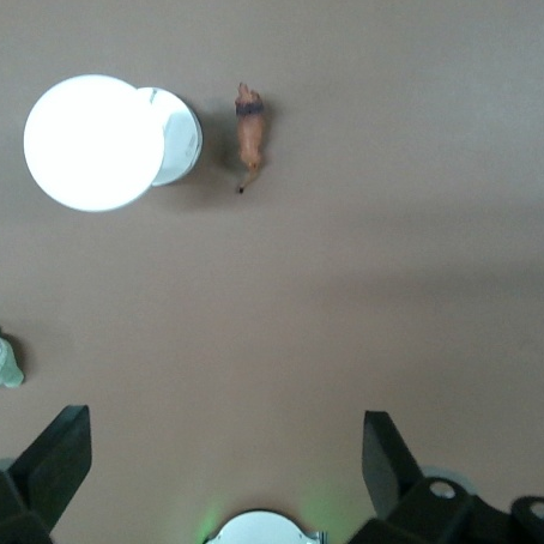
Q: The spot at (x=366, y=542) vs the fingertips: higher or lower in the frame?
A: lower
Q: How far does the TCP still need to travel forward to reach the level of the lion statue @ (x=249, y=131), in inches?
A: 15.7 inches
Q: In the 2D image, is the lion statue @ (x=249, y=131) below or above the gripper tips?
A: above
